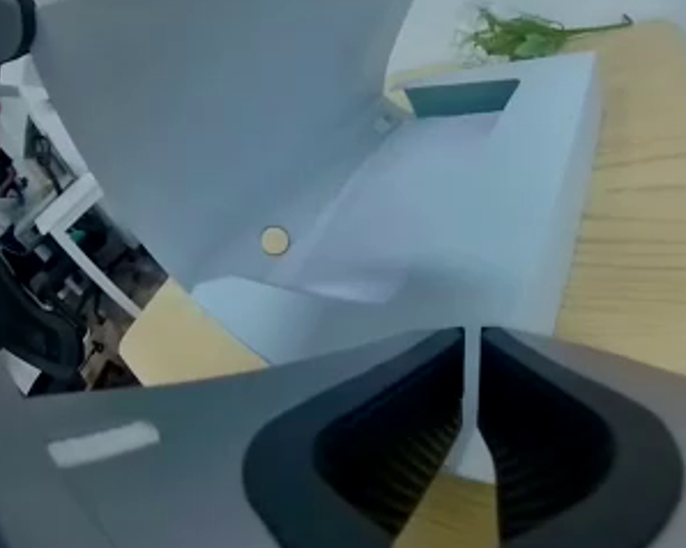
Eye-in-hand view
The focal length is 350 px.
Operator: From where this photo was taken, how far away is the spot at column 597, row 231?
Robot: 188 millimetres
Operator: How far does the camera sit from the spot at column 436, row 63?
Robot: 556 millimetres
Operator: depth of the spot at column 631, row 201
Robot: 180 millimetres
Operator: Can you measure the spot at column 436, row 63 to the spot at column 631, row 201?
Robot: 515 millimetres
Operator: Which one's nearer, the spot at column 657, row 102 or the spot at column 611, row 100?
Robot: The spot at column 657, row 102
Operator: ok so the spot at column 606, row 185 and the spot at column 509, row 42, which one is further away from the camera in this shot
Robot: The spot at column 509, row 42
